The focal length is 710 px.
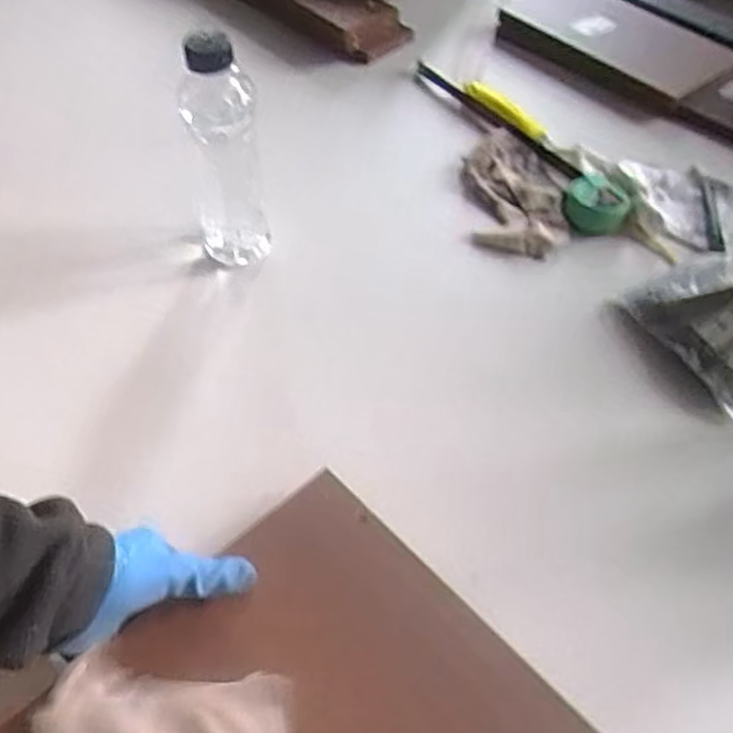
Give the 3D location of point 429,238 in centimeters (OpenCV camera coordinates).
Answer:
(6.9, -14.1, 78.4)

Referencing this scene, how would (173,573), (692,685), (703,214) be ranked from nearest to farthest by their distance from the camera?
(173,573) < (692,685) < (703,214)

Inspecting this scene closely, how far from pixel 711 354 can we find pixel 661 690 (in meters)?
0.300

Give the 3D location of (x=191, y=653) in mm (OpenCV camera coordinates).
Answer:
(-113, 184, 458)

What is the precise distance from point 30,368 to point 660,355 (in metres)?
0.601

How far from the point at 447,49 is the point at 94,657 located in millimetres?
951

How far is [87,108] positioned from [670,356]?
2.818 ft

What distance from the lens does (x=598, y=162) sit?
86.7 cm

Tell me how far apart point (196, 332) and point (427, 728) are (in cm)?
40.6

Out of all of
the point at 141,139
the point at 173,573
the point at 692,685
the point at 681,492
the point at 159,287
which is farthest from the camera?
the point at 141,139

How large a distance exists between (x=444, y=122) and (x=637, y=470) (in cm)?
54.7

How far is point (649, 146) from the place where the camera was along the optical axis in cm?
103.7

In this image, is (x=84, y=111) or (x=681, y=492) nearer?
(x=681, y=492)

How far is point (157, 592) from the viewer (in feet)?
1.452

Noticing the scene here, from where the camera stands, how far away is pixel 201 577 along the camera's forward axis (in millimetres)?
460

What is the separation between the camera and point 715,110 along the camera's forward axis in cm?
100.0

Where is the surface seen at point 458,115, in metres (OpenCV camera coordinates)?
(0.124, -0.340, 0.967)

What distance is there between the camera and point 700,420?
643 mm

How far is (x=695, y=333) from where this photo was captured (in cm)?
66.7

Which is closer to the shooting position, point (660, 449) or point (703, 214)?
point (660, 449)

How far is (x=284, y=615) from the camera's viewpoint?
481 millimetres

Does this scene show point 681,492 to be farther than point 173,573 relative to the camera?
Yes

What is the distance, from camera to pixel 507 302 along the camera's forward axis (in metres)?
0.730
